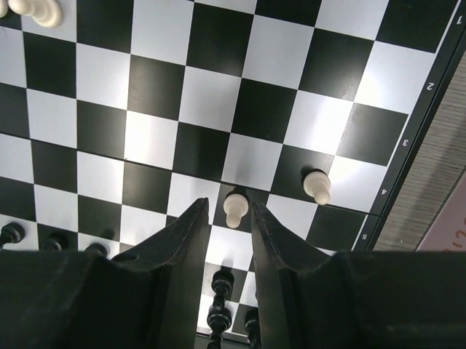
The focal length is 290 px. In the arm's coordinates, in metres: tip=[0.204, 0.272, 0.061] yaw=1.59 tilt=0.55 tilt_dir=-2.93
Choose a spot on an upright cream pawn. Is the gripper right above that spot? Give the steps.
Upright cream pawn: at (234, 209)
Spot straight below the gripper: (236, 185)
Error right in the image ≈ 0.001 m
Error up in the image ≈ -0.011 m
Image right, in the arm's axes = (cos(yaw), sin(yaw)) = (cos(1.59), sin(1.59)) = (-0.019, 1.000)
Image up, in the arm's axes = (-sin(yaw), cos(yaw)) = (-1.000, -0.019)
Move = error right × image right + error up × image up = 0.001 × (-0.019, 1.000) + (-0.011) × (-1.000, -0.019) = (0.011, 0.001) m
New position = tip + move = (0.204, 0.272) + (0.011, 0.001) = (0.215, 0.273) m
Length of the move = √(0.011² + 0.001²) = 0.011 m
Lined up (within 0.02 m)? 0.011 < 0.02, so yes
